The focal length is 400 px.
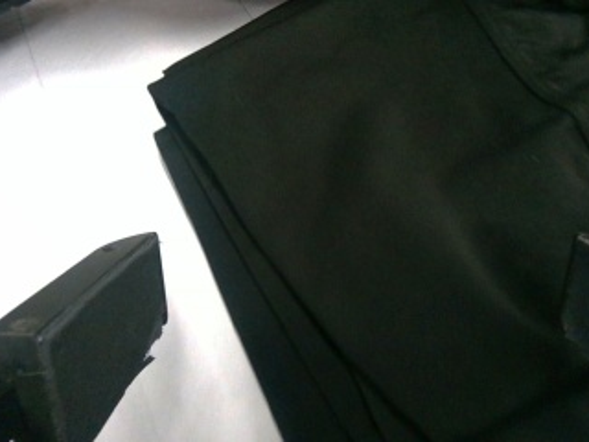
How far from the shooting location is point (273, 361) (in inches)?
4.50

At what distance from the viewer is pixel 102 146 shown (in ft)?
0.515

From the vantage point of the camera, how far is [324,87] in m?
0.136

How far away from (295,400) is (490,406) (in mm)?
50

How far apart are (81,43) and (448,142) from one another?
16.1cm

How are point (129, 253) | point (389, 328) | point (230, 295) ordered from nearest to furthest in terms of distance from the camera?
point (129, 253) < point (389, 328) < point (230, 295)

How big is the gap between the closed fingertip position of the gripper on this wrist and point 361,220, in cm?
0.9

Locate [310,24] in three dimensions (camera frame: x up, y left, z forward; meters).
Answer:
(0.072, -0.006, 0.146)

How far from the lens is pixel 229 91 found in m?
0.139

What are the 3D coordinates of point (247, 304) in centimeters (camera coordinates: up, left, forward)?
(-2.5, 1.4, 12.2)

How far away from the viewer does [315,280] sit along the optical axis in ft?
0.371

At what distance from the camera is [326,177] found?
0.407ft

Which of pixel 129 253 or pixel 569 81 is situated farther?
pixel 569 81

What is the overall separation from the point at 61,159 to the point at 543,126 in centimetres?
17.2

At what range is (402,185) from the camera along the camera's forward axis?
0.389ft

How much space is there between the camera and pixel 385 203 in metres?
0.117

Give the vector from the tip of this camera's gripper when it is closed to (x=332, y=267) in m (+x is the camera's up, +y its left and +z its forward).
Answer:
(-0.007, 0.006, 0.002)

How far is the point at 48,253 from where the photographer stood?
0.141 metres

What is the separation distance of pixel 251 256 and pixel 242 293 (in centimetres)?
1.2

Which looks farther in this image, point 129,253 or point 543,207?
point 543,207

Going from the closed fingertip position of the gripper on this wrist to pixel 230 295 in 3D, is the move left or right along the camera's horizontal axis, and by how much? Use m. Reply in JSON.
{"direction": "left", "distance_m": 0.036}

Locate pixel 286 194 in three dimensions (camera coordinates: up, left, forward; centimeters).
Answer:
(0.8, 0.2, 12.5)

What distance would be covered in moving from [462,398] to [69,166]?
15.2 centimetres

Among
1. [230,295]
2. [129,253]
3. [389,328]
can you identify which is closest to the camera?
[129,253]

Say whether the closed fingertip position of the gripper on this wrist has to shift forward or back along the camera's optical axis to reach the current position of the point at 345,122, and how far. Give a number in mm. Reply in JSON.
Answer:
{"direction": "forward", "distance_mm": 19}

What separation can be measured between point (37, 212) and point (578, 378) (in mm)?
171
